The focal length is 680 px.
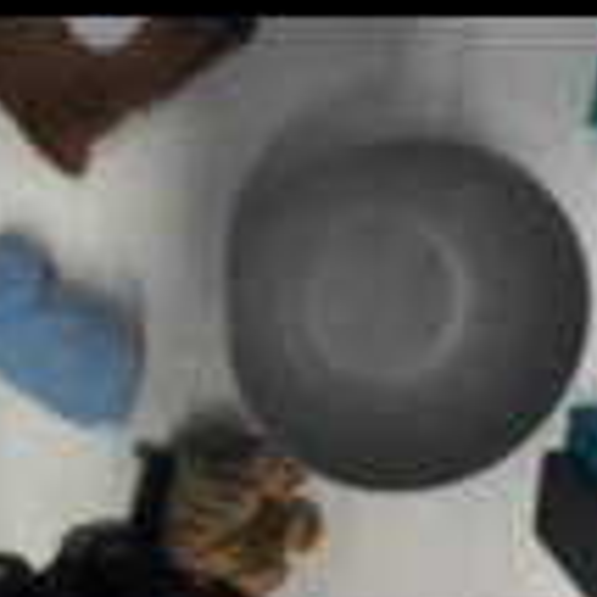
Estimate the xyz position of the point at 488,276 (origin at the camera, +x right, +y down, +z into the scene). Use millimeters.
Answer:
(104, -11, 390)

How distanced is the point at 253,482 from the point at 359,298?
12.1 centimetres

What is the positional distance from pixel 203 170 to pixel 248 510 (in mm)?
186

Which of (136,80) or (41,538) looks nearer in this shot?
(136,80)

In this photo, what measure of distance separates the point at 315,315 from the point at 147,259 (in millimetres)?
100

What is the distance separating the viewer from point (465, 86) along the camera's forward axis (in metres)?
0.380

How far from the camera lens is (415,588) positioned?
1.442ft

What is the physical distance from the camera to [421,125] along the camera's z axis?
38.2 centimetres

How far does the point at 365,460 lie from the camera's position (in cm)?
37.2

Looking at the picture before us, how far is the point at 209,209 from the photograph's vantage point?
0.379 meters

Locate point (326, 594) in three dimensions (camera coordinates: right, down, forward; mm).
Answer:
(19, 197, 434)

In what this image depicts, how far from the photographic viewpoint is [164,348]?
39.2cm

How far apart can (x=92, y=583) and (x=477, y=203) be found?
31.7cm

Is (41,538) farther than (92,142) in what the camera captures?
Yes

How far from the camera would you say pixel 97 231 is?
375 mm

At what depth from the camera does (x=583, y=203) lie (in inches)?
15.72

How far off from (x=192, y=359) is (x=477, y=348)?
16.5cm

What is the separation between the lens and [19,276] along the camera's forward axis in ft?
1.079

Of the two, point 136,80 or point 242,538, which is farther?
point 242,538

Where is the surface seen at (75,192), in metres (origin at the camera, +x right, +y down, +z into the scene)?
(-0.123, -0.058, 0.371)

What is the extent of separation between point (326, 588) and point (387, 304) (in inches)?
7.71
